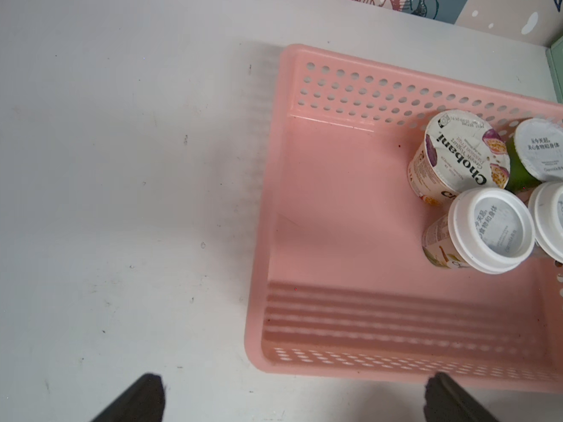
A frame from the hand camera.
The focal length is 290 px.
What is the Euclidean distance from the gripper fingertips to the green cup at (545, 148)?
34.4 cm.
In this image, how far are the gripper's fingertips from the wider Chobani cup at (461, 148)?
28.5 cm.
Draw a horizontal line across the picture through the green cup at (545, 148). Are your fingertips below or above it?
Below.
